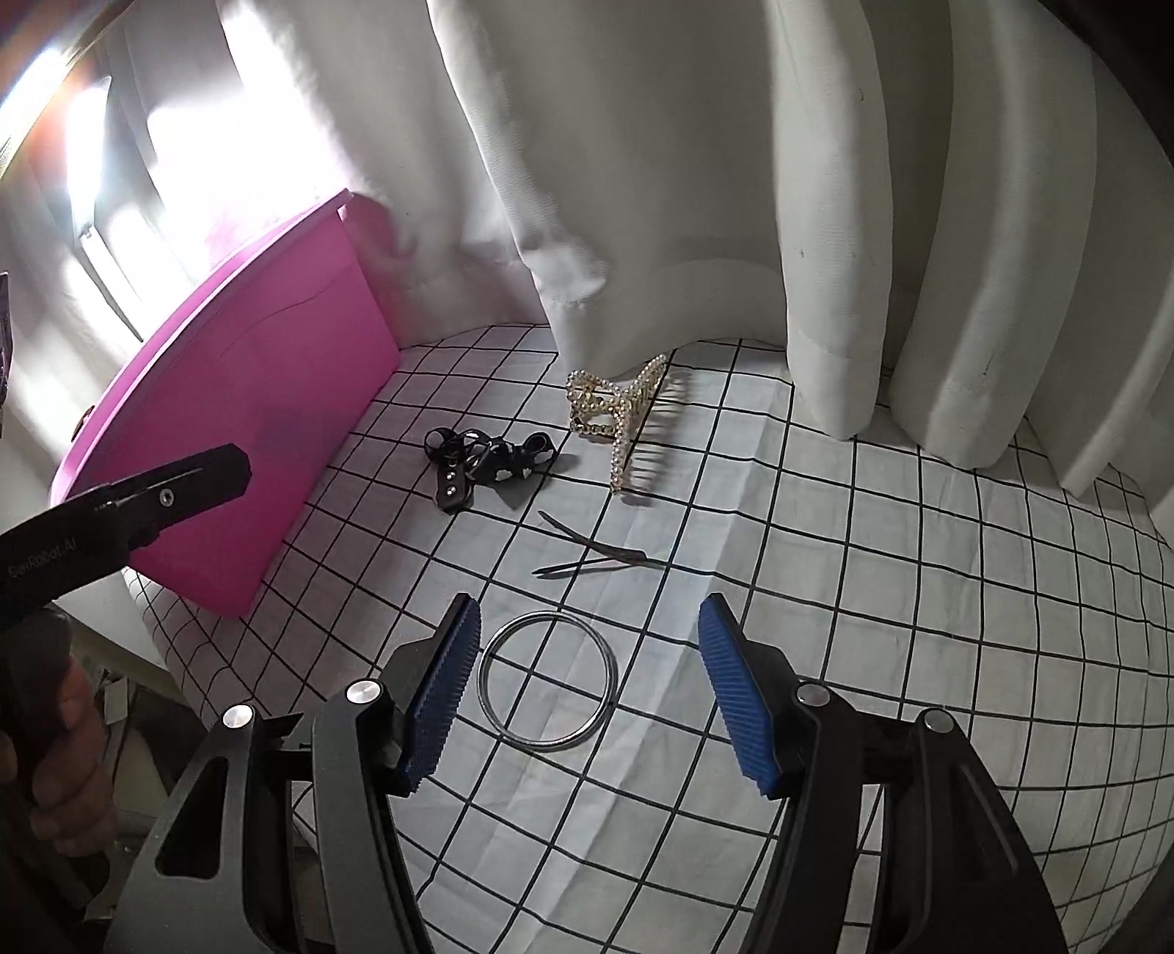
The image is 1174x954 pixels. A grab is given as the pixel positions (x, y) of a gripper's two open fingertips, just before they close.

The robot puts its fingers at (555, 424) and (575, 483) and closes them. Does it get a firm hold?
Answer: No

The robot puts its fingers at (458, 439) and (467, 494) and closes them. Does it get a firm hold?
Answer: No

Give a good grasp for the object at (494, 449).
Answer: [[475, 506], [559, 435]]

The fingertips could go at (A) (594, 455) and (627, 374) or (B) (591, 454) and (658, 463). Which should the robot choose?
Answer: B

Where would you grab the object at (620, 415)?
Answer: [[562, 410], [655, 422]]

